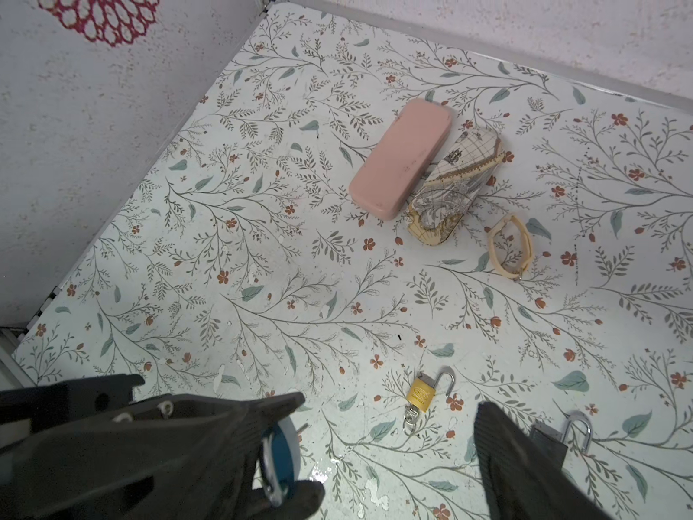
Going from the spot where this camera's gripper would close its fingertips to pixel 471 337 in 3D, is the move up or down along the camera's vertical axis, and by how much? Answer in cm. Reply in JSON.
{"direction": "down", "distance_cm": 3.4}

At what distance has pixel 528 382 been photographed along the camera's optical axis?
0.971ft

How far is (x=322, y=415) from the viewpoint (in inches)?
13.32

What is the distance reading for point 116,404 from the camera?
0.15 metres

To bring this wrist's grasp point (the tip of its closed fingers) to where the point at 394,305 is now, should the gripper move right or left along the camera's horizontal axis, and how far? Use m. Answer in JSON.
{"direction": "right", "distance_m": 0.054}

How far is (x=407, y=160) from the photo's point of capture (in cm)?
36.5

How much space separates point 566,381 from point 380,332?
201mm

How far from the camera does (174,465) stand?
100 mm

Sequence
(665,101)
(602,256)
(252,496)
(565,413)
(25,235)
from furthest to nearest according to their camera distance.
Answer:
(25,235)
(665,101)
(602,256)
(565,413)
(252,496)

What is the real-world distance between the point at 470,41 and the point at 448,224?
322 mm

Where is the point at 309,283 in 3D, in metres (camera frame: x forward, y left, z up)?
(0.387, 0.046, -0.028)

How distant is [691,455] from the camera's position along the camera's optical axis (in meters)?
0.25

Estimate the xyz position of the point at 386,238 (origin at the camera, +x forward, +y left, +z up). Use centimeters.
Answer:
(37.8, -5.4, 2.7)

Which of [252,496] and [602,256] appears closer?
[252,496]

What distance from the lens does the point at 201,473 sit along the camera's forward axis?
0.07 m

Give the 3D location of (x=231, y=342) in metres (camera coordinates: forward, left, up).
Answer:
(0.390, 0.146, -0.099)

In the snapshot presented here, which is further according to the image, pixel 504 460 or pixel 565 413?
pixel 565 413

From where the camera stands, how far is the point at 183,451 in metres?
0.10

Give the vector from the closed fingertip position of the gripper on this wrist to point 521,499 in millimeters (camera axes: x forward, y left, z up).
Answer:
(-28, -35, -5)

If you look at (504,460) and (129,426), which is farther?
(129,426)

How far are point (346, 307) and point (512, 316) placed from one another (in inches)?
7.61

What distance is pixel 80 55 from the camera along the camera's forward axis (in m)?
0.44

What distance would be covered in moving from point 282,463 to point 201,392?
328 mm

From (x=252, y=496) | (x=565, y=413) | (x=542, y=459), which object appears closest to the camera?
(x=542, y=459)

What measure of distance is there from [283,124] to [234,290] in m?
0.26

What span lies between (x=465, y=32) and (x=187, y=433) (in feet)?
1.92

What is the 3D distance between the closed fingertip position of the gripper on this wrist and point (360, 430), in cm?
26.2
